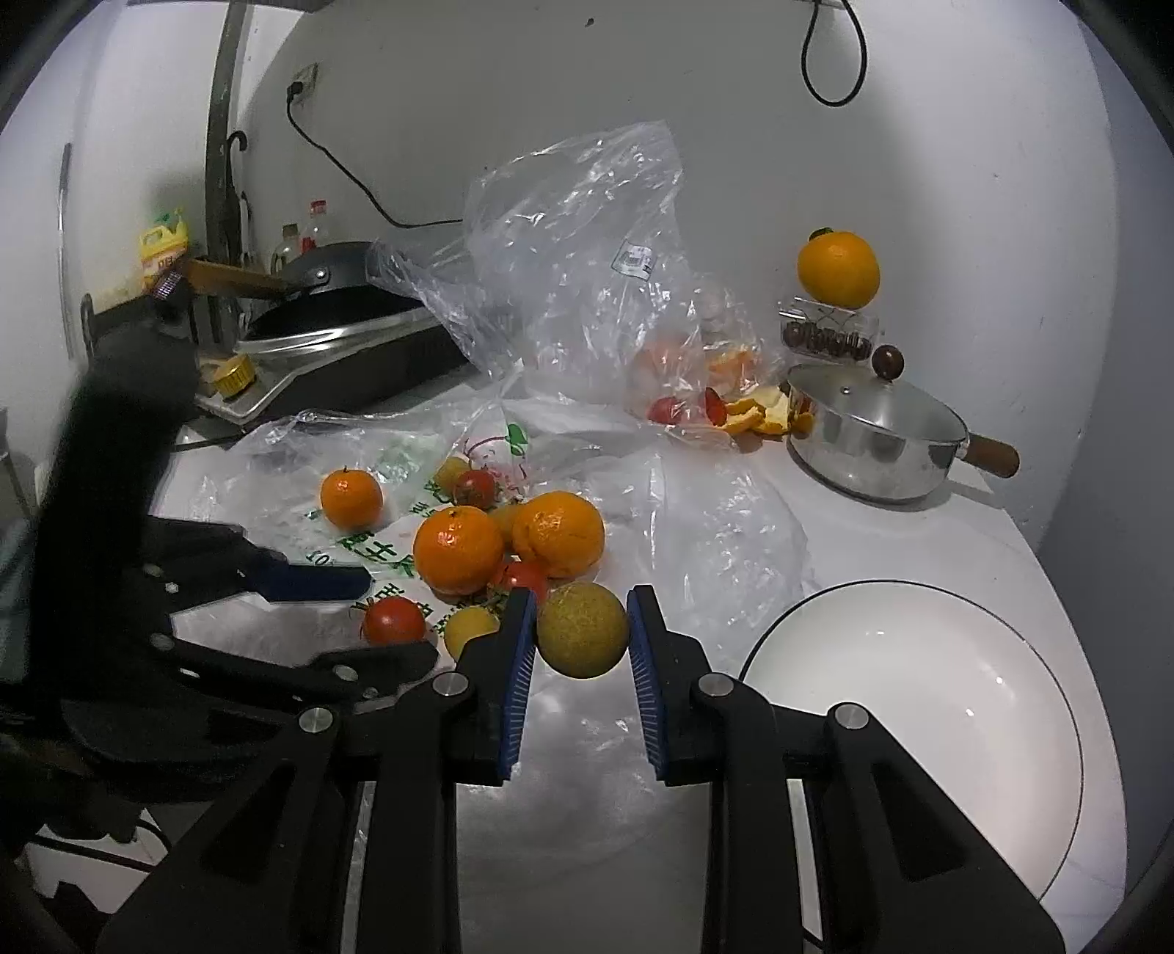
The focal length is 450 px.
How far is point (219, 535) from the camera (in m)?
0.143
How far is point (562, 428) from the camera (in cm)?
27.4
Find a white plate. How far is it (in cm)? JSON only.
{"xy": [878, 627], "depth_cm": 16.8}
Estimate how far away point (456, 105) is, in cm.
52.8
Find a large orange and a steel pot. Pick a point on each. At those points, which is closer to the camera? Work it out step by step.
Large orange: pixel (458, 548), depth ≈ 19.9 cm
Steel pot: pixel (870, 432), depth ≈ 26.4 cm
Comparison: 19.9 < 26.4
Answer: large orange
